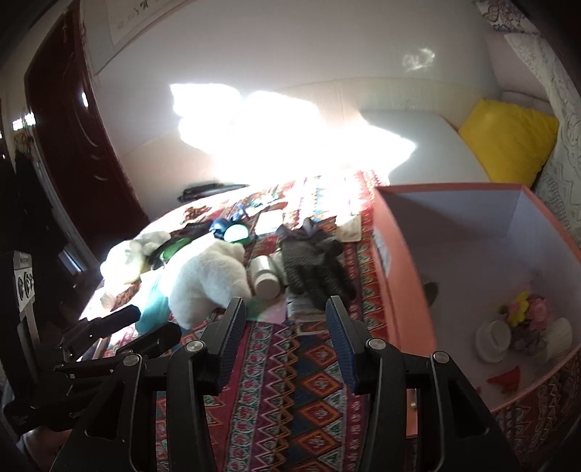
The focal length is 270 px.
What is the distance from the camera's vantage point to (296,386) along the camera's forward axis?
248 mm

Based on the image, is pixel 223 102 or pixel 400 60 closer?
pixel 400 60

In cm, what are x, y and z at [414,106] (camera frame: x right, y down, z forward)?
(38.9, -44.9, 59.4)

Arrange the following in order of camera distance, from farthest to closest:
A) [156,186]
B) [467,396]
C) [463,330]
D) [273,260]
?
[156,186] → [273,260] → [463,330] → [467,396]

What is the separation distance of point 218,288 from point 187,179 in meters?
0.71

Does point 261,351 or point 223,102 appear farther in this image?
point 223,102

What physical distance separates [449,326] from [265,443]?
0.26 metres

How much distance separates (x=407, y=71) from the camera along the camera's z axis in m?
0.52

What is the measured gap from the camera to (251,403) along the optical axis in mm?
239

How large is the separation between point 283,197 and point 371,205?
23.0 centimetres

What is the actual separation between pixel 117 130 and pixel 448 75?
1239 mm

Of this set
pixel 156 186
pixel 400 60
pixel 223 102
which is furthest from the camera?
pixel 156 186

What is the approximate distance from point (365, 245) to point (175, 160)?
768 millimetres

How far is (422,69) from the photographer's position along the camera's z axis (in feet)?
1.65

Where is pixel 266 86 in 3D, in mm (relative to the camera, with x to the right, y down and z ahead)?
(-72, -502, 624)

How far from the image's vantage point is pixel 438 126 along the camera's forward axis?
1.736 ft

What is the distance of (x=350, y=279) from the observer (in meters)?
0.36

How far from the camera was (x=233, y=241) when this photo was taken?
491 millimetres

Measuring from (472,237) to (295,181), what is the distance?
0.50 meters

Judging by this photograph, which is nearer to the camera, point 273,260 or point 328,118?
point 273,260

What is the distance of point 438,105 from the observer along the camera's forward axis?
567mm

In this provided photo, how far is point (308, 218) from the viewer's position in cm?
46.8

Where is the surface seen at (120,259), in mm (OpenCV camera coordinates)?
(-373, 20, 444)
